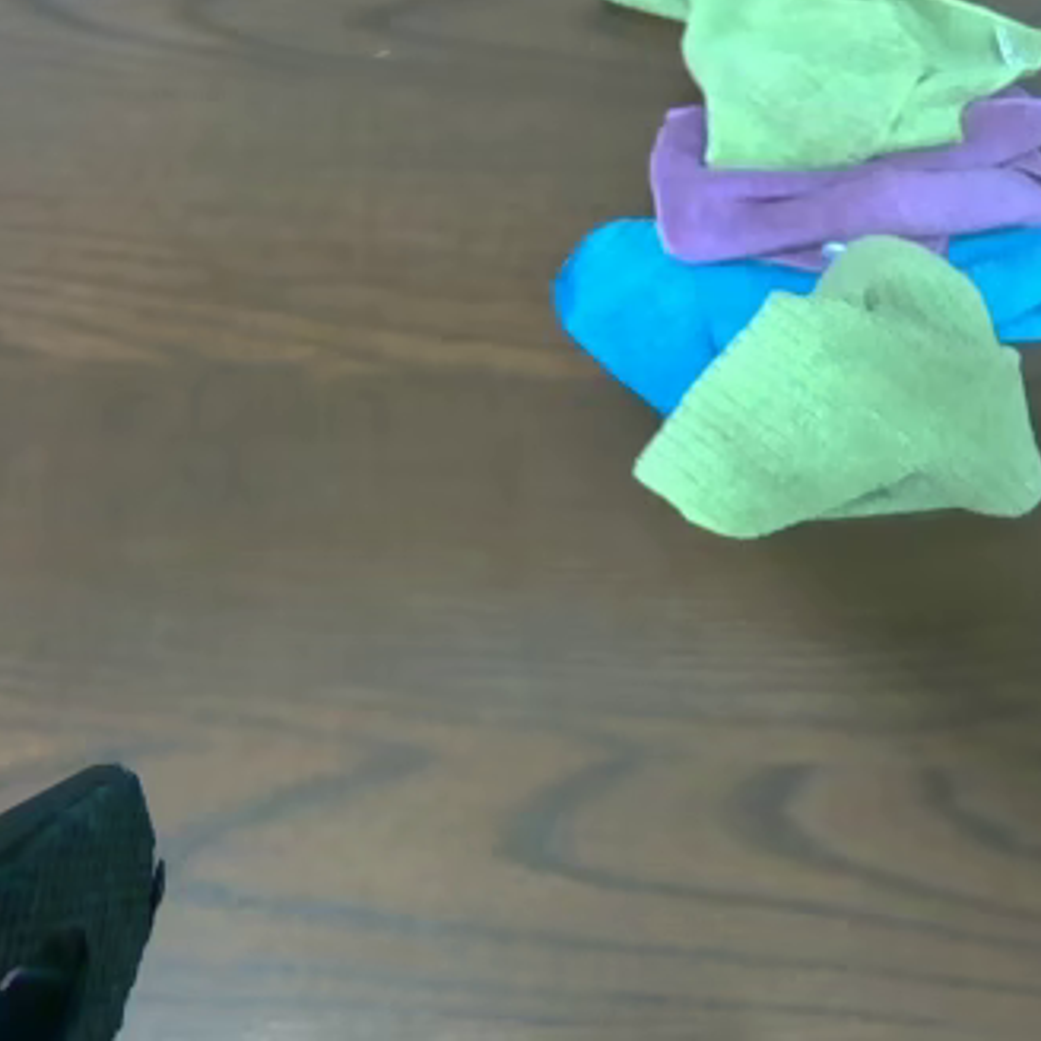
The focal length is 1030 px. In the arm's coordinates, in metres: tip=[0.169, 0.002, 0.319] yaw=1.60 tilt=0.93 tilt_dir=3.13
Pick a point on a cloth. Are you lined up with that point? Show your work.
Cloth: pixel (852, 417)
Going straight down, the gripper lands at: (579, 982)
Offset right in the picture ≈ 0.100 m
Offset up in the picture ≈ 0.200 m
Picture right, in the arm's axes = (cos(yaw), sin(yaw)) = (cos(1.60), sin(1.60)) = (-0.029, 1.000)
Picture up, in the arm's axes = (-sin(yaw), cos(yaw)) = (-1.000, -0.029)
Move = offset right × picture right + offset up × picture up = 0.100 × (-0.029, 1.000) + 0.200 × (-1.000, -0.029) = (-0.203, 0.094) m
New position = tip + move = (0.169, 0.002) + (-0.203, 0.094) = (-0.034, 0.096) m
Length of the move = √((-0.203)² + 0.094²) = 0.224 m
Lined up (within 0.02 m)? 0.224 ≥ 0.02, so no
